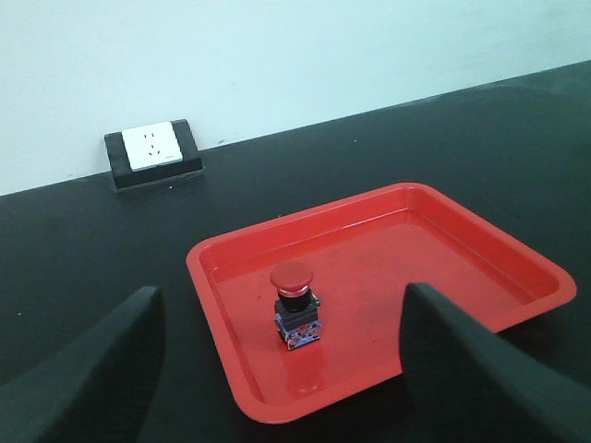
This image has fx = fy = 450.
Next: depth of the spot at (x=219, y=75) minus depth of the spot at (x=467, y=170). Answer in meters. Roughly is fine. Roughly 0.13 metres farther from the camera.
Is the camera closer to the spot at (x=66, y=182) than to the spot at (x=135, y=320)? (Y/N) N
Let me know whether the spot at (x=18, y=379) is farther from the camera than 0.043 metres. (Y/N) Y
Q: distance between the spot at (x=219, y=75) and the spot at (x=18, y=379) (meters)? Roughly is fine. It comes to 0.81 metres.
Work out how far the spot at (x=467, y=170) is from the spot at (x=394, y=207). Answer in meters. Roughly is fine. Looks like 0.17 metres.
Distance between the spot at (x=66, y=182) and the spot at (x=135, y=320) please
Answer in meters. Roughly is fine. Roughly 0.80 metres.
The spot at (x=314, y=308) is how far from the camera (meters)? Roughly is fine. The depth is 0.41 metres.
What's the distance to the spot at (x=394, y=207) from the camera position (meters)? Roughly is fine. The depth is 0.61 metres.
